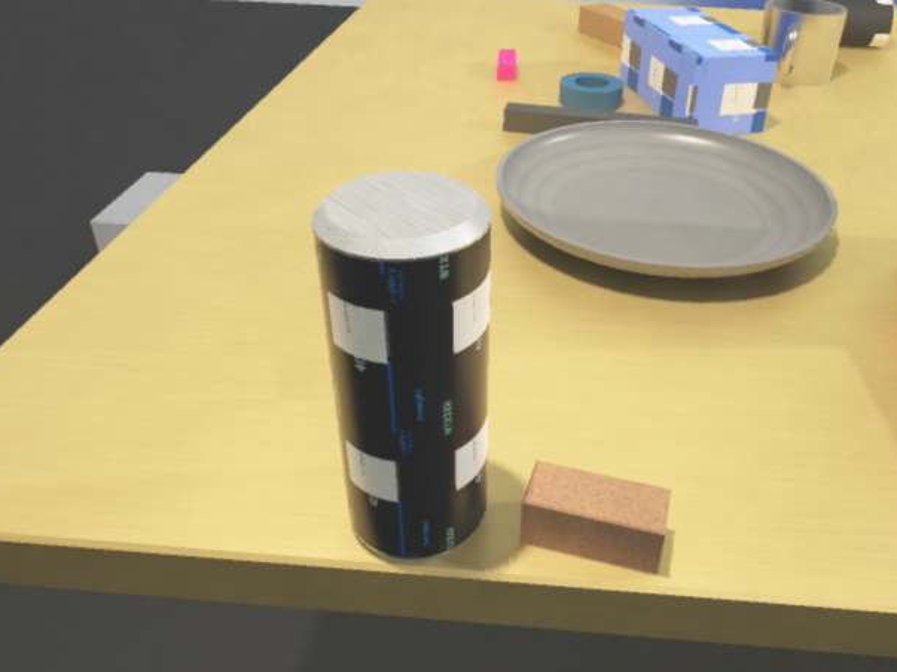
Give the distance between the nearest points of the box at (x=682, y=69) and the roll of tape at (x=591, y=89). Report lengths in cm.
2
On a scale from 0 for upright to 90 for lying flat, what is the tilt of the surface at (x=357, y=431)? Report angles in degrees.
0
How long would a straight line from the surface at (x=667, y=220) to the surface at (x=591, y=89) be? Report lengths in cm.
22
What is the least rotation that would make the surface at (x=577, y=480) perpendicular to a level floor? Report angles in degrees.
90
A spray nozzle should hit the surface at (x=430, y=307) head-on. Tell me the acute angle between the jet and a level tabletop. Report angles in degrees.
0
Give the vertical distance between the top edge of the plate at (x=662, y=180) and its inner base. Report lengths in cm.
2
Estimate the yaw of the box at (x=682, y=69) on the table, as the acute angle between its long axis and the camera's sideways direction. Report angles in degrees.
80
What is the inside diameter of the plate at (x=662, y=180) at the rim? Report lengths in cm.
21
